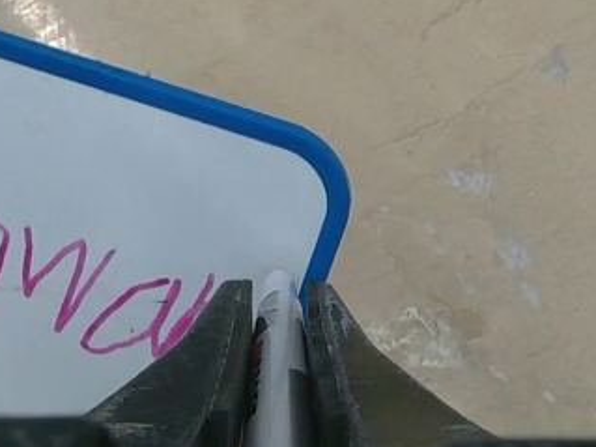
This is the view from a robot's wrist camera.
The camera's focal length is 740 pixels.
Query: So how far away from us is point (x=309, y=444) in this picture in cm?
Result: ~10.1 centimetres
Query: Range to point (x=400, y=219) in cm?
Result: ~31.7 centimetres
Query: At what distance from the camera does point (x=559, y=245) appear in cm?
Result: ~31.7 centimetres
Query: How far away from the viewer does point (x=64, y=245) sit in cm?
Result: ~21.4 centimetres
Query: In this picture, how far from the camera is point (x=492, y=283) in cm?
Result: ~31.3 centimetres
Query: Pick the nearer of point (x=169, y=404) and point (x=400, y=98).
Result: point (x=169, y=404)
